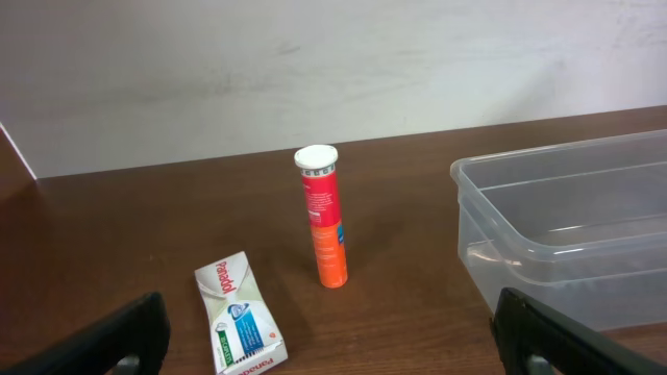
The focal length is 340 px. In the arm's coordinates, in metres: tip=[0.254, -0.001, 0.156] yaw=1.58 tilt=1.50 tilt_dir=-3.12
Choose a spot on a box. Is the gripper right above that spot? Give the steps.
Box: pixel (246, 338)
Spot straight below the gripper: below the image
Gap right in the image: about -0.080 m
Gap up in the image: about 0.095 m
Image right, in the arm's axes = (cos(yaw), sin(yaw)) = (cos(1.58), sin(1.58)) = (-0.009, 1.000)
Image up, in the arm's axes = (-sin(yaw), cos(yaw)) = (-1.000, -0.009)
Move = gap right * image right + gap up * image up = -0.080 * (-0.009, 1.000) + 0.095 * (-1.000, -0.009) = (-0.094, -0.081) m
Goal = tip + move = (0.254, -0.001) + (-0.094, -0.081) = (0.160, -0.082) m
Length of the move = sqrt((-0.094)^2 + (-0.081)^2) = 0.124 m
Lined up (within 0.02 m)? 0.124 >= 0.02, so no
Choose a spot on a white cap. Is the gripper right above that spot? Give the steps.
White cap: pixel (316, 156)
Spot straight below the gripper: below the image
Gap right in the image: about -0.018 m
Gap up in the image: about 0.179 m
Image right, in the arm's axes = (cos(yaw), sin(yaw)) = (cos(1.58), sin(1.58)) = (-0.009, 1.000)
Image up, in the arm's axes = (-sin(yaw), cos(yaw)) = (-1.000, -0.009)
Move = gap right * image right + gap up * image up = -0.018 * (-0.009, 1.000) + 0.179 * (-1.000, -0.009) = (-0.179, -0.020) m
Goal = tip + move = (0.254, -0.001) + (-0.179, -0.020) = (0.075, -0.021) m
Length of the move = sqrt((-0.179)^2 + (-0.020)^2) = 0.180 m
Lined up (within 0.02 m)? 0.180 >= 0.02, so no
